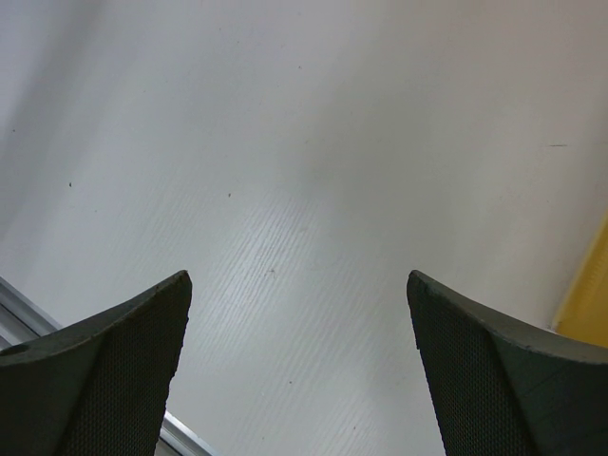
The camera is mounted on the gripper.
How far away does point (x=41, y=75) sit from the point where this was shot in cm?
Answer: 41.3cm
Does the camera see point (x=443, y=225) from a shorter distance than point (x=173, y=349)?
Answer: no
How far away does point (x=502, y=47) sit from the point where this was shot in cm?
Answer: 30.9cm
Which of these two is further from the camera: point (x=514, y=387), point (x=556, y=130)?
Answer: point (x=556, y=130)
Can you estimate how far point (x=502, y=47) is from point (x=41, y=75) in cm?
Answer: 47.4cm
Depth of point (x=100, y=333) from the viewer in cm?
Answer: 8.6cm
